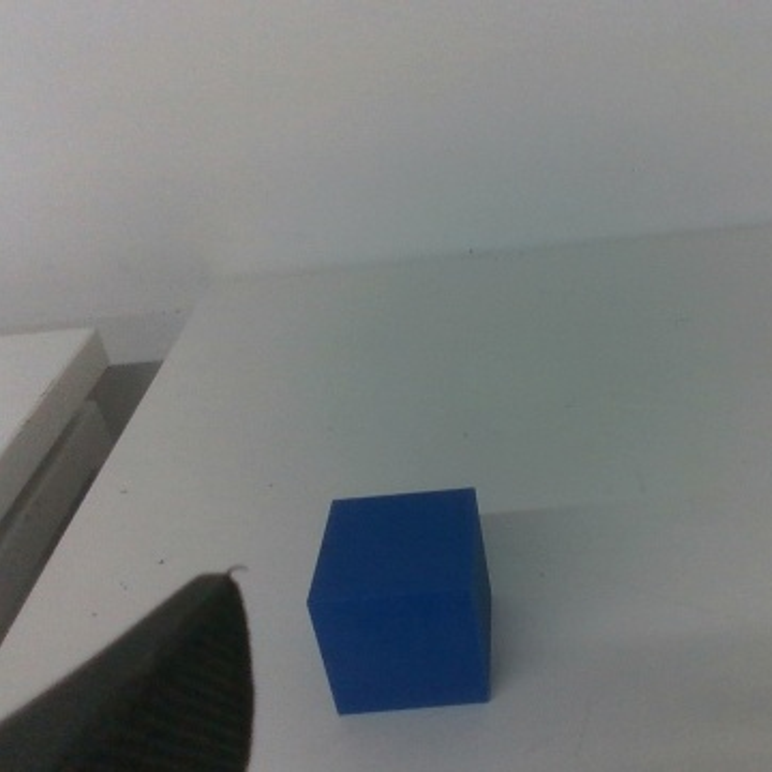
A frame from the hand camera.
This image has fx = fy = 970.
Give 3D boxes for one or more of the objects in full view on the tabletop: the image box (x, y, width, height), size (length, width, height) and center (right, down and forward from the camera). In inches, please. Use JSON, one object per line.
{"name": "blue cube", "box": [307, 489, 184, 225], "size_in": [2.0, 1.7, 2.1], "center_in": [0.4, 2.9, 12.5]}

